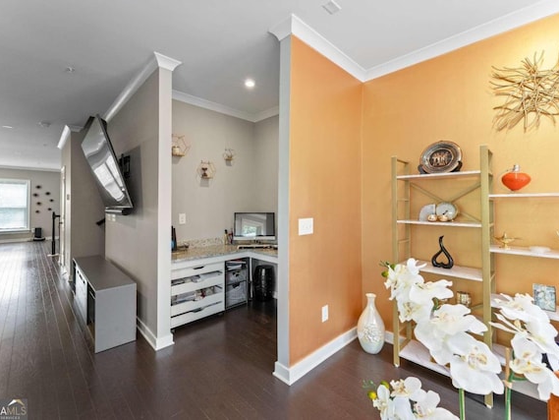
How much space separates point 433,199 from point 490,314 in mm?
956

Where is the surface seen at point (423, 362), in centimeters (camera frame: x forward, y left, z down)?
(207, -111, 117)

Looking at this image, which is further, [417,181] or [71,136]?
[71,136]

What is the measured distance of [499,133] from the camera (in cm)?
204

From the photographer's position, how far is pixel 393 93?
2.57m

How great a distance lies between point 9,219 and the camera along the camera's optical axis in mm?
9323

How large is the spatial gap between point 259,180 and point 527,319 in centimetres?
364

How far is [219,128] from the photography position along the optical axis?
147 inches

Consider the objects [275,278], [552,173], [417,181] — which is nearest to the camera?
[552,173]

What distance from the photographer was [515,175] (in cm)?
181

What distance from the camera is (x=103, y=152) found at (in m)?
2.86

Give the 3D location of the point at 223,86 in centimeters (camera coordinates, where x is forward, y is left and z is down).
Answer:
(306, 64, -141)

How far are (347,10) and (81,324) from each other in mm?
3923

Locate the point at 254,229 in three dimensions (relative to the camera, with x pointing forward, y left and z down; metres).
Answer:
(3.68, 0.34, 0.27)

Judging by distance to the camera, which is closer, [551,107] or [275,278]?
[551,107]

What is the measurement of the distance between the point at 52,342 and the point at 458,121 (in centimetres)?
415

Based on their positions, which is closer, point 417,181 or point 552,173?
point 552,173

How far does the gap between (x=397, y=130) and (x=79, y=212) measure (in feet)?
16.5

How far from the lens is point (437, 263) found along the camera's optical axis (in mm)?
2181

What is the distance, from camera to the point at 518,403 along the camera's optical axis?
5.84 feet

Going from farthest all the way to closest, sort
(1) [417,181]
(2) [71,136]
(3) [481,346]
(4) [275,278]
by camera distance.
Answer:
(2) [71,136] > (4) [275,278] > (1) [417,181] > (3) [481,346]

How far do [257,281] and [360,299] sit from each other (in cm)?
146

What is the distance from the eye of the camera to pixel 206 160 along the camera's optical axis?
361 cm
